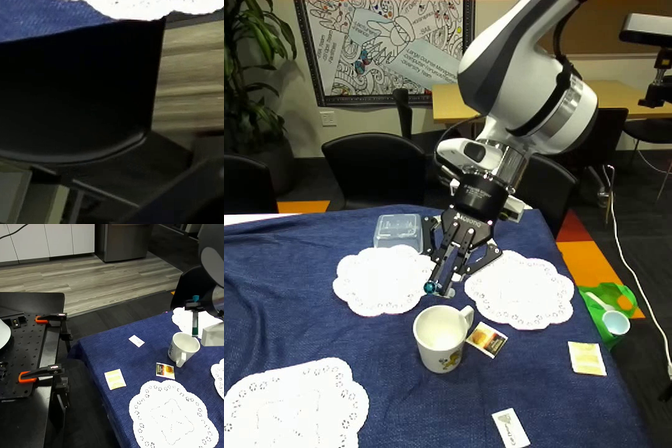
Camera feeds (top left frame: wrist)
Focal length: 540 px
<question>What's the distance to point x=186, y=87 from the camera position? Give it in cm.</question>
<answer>250.8 centimeters</answer>
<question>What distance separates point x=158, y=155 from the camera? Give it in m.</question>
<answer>3.224 meters</answer>
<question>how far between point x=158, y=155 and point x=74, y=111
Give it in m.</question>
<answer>2.354 meters</answer>
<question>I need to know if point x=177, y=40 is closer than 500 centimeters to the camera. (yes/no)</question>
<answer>Yes</answer>
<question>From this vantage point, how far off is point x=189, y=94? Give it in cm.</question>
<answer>257.3 centimeters</answer>
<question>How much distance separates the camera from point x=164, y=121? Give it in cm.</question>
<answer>305.0 centimeters</answer>
